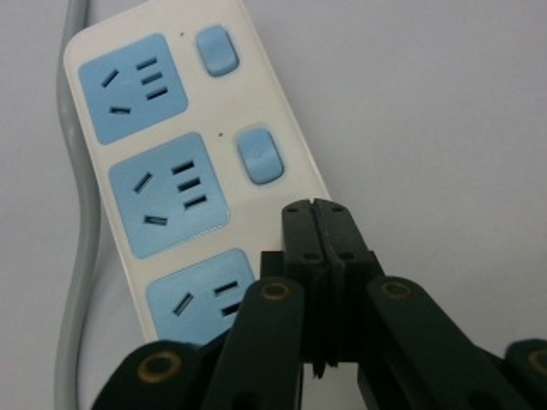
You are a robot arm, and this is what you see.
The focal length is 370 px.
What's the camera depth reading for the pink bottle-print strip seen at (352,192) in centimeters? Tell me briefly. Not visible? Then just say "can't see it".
can't see it

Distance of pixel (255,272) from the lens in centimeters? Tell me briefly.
Pixel (255,272) appears at a camera distance of 11.6cm.

